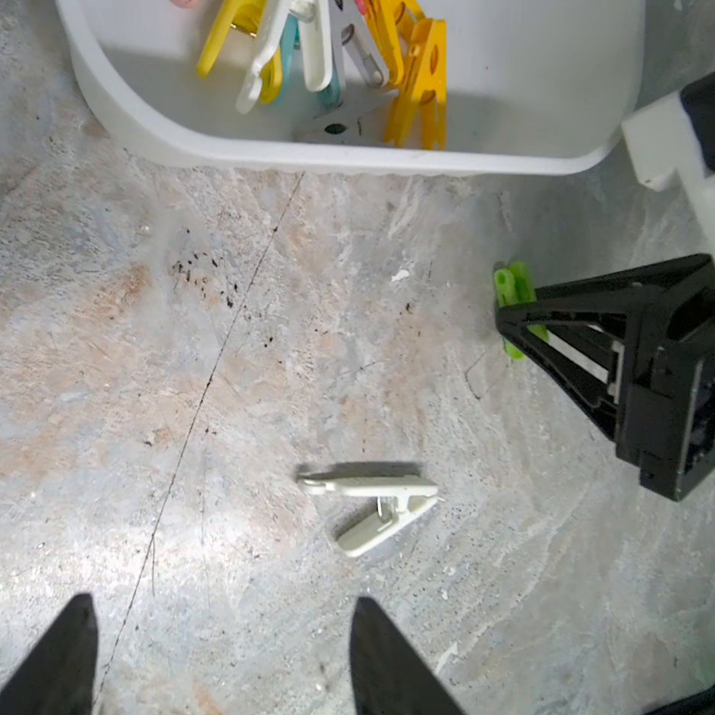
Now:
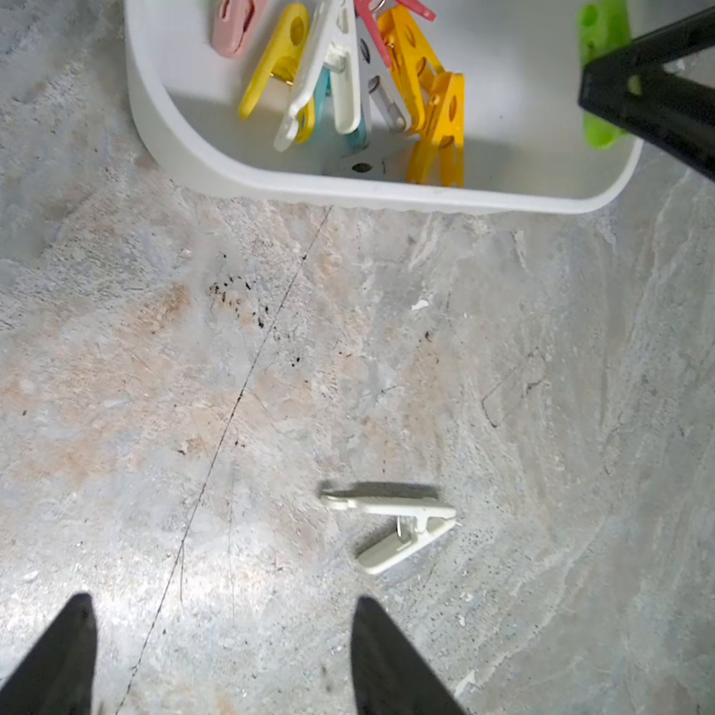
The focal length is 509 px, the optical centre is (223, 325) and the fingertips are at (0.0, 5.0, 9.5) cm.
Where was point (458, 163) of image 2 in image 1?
[440, 121]
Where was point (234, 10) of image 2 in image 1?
out of view
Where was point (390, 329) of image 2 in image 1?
[368, 302]
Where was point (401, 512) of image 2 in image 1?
[381, 493]
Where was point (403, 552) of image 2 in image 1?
[385, 532]
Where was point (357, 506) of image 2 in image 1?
[336, 489]
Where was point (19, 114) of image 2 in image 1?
out of view
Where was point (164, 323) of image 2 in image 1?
[123, 307]
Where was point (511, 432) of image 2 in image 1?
[495, 403]
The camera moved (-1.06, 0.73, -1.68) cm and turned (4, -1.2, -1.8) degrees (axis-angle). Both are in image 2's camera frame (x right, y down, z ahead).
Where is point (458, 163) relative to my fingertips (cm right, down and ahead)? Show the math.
Same point in image 1: (440, 121)
Lens distortion: small
With the camera's turn undone = (440, 121) rotated by (-4, 1.2, 1.8) degrees = (453, 166)
Shift in x = 453 - 458 = -5 px, too small to triangulate
Depth by eye ≈ 26.6 cm
Right of the camera ≈ 12.3 cm
Down from the camera ≈ -7.9 cm
Offset = (right, down, depth) - fingertips = (12.3, -7.9, 26.6) - (0.0, 5.0, 9.5) = (12.3, -12.9, 17.1) cm
Between the fingers? no
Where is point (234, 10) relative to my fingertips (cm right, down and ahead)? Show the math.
Same point in image 1: out of view, so can't triangulate
Depth by eye ≈ 22.2 cm
Right of the camera ≈ 0.5 cm
Down from the camera ≈ -12.9 cm
Offset = (right, down, depth) - fingertips = (0.5, -12.9, 22.2) - (0.0, 5.0, 9.5) = (0.5, -17.9, 12.7) cm
Between the fingers? no
